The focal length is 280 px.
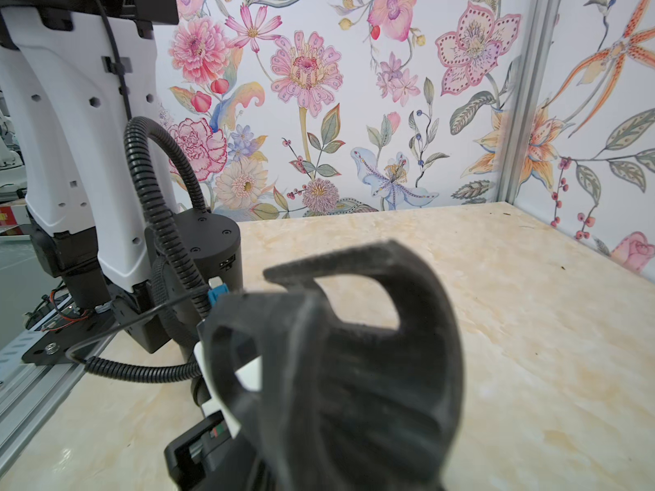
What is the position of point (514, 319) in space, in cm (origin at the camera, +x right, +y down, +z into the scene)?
(22.3, 8.2, 33.7)

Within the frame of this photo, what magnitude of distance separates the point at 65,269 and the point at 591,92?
2.659ft

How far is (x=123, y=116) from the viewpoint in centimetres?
18.8

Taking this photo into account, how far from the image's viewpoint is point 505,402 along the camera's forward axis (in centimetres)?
25.6

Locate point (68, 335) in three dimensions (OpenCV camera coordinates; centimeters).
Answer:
(-32.7, 10.6, 34.2)

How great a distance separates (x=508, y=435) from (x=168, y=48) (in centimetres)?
75.3

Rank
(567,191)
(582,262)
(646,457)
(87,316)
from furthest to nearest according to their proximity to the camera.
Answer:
(567,191) > (582,262) > (87,316) > (646,457)

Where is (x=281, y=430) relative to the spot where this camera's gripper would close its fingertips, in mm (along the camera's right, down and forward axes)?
(-7, -15, -45)

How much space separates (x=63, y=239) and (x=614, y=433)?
0.539 metres

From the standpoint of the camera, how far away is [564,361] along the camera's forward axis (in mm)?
287

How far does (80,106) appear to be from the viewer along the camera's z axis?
16.8 cm

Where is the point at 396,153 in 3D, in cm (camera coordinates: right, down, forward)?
(15.9, -20.0, 63.3)

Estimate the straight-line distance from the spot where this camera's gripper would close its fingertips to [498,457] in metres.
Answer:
0.210

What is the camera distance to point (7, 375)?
31.4 cm

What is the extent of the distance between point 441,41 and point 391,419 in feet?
2.202

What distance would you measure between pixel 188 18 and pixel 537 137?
0.737m

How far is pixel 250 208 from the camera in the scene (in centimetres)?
67.8

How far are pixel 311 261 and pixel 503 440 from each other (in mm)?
263

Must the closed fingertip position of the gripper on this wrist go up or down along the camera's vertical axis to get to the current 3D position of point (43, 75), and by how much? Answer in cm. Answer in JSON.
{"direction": "up", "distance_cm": 14.3}

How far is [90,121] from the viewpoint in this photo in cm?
17.3

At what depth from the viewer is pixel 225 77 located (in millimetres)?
555

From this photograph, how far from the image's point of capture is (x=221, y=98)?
572 millimetres

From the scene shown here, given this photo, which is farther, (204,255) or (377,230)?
(377,230)

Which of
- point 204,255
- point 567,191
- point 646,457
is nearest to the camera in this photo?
point 204,255

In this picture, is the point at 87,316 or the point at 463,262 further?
the point at 463,262

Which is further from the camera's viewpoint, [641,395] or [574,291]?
[574,291]

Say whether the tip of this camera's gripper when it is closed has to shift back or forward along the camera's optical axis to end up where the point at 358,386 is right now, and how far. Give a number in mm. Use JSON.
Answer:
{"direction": "back", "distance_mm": 29}
